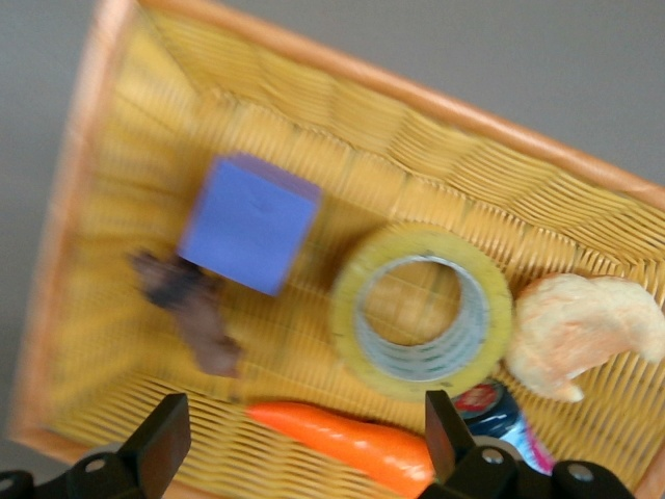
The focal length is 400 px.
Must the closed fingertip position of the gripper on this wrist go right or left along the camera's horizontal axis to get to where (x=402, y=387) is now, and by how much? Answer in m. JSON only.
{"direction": "right", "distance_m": 0.054}

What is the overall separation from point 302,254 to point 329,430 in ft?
0.424

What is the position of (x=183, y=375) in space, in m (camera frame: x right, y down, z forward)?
(-0.113, 0.093, 0.299)

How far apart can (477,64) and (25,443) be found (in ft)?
1.226

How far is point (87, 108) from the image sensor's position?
20.8cm

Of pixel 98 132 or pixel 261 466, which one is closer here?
pixel 98 132

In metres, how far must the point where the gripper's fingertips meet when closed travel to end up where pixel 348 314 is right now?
0.085

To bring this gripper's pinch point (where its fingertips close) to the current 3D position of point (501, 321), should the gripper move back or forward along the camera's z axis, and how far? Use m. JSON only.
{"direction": "forward", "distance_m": 0.077}

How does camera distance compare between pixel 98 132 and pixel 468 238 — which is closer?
pixel 98 132

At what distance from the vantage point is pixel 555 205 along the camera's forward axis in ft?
0.799

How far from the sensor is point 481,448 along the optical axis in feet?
0.356

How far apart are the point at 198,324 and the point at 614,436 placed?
0.281 m

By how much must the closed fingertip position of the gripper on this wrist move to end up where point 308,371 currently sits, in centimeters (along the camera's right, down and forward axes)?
(-0.9, 3.0, 13.6)

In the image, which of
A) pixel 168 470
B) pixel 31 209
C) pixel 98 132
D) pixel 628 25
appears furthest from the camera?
pixel 31 209

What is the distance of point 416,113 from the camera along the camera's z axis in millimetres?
209

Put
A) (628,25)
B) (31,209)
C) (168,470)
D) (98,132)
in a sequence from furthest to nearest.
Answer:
(31,209) → (628,25) → (98,132) → (168,470)

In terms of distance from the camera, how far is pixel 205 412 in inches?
11.56

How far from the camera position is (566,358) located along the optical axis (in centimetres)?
24.7

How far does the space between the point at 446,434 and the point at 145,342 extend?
245 millimetres

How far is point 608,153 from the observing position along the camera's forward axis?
271 millimetres

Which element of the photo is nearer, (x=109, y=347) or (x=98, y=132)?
(x=98, y=132)

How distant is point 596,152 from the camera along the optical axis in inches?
10.67

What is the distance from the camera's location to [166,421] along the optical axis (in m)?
0.129

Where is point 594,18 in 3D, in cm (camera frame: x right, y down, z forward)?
(16.8, -15.0, 25.7)

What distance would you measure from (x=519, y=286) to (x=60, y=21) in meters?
0.360

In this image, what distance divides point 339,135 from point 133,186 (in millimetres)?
133

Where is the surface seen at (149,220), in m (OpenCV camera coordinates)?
(-0.125, -0.020, 0.268)
